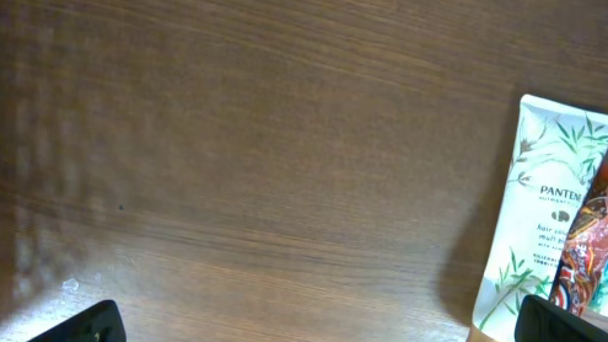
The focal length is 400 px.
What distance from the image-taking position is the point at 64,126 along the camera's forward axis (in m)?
0.325

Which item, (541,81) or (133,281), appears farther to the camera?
(133,281)

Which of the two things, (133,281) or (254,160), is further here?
(133,281)

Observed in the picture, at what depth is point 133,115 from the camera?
12.63 inches

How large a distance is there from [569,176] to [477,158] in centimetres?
6.6

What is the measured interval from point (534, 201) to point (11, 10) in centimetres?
41.9

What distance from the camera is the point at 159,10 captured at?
1.002 feet

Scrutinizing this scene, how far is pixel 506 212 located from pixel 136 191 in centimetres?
29.8

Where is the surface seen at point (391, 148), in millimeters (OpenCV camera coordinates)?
(70, -18, 316)

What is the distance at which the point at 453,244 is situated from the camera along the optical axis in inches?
12.93

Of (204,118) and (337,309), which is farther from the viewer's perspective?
(337,309)

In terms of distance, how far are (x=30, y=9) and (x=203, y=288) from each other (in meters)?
0.255

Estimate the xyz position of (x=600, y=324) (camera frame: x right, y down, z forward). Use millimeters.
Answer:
(263, 136, 335)

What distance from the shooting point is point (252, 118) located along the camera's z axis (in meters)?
0.317

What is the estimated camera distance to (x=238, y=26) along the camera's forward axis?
305 mm

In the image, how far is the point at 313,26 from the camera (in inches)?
11.90

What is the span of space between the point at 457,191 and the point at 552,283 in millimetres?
100

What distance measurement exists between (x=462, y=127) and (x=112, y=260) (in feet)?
1.019

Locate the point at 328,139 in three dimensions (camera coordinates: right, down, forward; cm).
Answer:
(2.0, -2.5, 31.7)

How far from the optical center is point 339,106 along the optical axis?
0.312m

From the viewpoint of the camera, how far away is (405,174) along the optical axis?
319 mm
